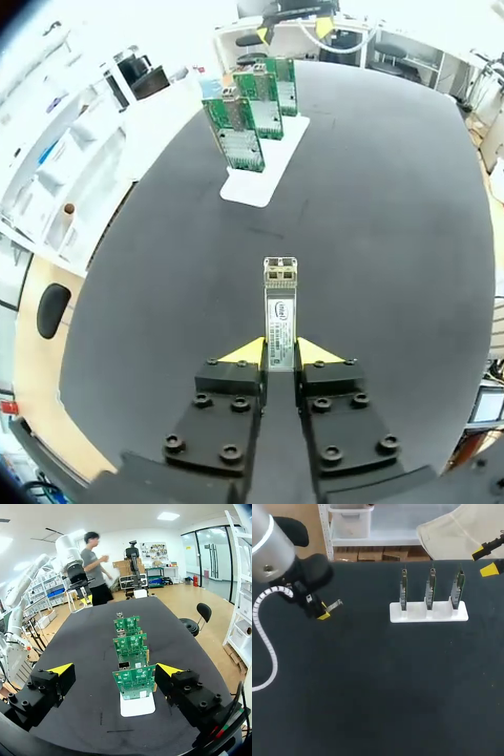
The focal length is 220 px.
[INFO] the point at (222,363) to the point at (402,381) dist (centimeters): 23.2
[INFO] larger camera distance the point at (402,381) or the optical module at (280,303): point at (402,381)
[INFO] the point at (206,146) observed depth (centimeters): 40.6
[INFO] camera-to-point at (330,310) distance (centimeters): 23.7
[INFO] spatial distance the point at (325,343) to the optical module at (280,303) (centimeters): 16.4
[INFO] the point at (408,285) camera depth (centimeters): 22.2
[INFO] depth of the point at (325,343) (centimeters): 22.2
[INFO] the point at (222,363) depth estimate (centimeters): 8.3
